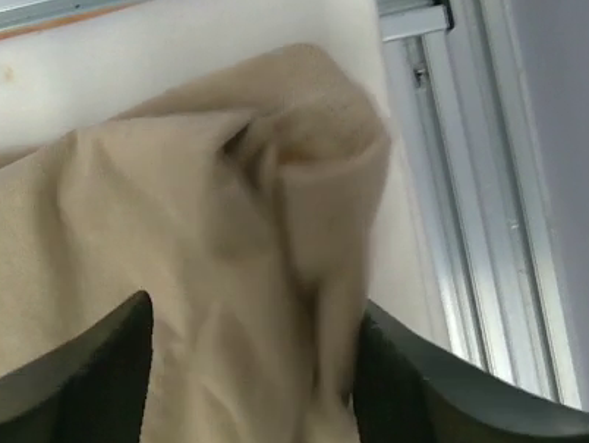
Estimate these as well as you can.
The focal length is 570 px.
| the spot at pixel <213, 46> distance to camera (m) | 0.198 |
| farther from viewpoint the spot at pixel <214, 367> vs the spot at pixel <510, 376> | spot at pixel <510, 376> |
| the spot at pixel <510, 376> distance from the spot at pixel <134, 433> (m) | 0.179 |
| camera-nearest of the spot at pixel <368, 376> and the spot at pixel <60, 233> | spot at pixel <368, 376> |
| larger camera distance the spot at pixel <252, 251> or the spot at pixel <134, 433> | spot at pixel <252, 251> |
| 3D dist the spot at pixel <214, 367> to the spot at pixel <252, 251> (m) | 0.035 |
